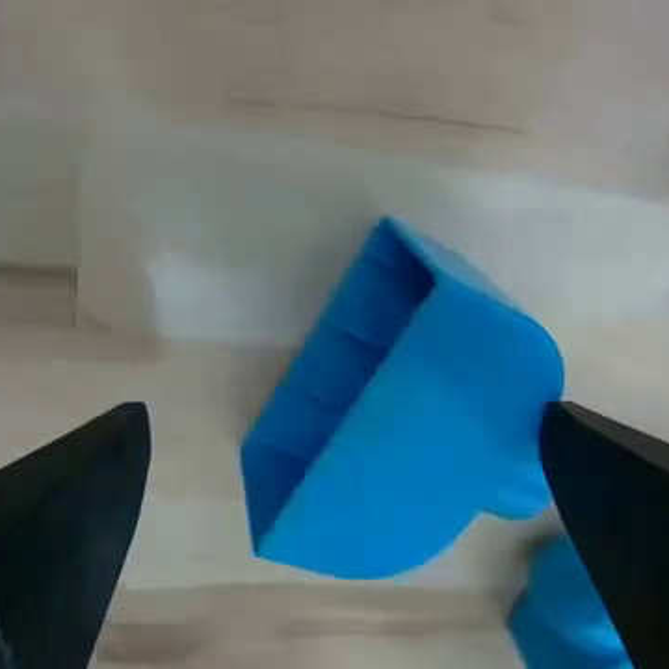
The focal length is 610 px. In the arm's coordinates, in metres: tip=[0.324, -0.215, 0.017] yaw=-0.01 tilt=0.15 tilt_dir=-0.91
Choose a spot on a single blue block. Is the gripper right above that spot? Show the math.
Single blue block: pixel (407, 402)
Where the gripper would land: (361, 432)
Gap right in the image ≈ 0.008 m
Gap up in the image ≈ 0.007 m
Image right, in the arm's axes = (cos(yaw), sin(yaw)) = (cos(-0.01), sin(-0.01)) = (1.000, -0.010)
Image up, in the arm's axes = (-sin(yaw), cos(yaw)) = (0.010, 1.000)
Move = gap right × image right + gap up × image up = 0.008 × (1.000, -0.010) + 0.007 × (0.010, 1.000) = (0.008, 0.007) m
New position = tip + move = (0.324, -0.215) + (0.008, 0.007) = (0.332, -0.208) m
Distance to move = √(0.008² + 0.007²) = 0.011 m
Lined up (within 0.02 m)? 0.011 < 0.02, so yes
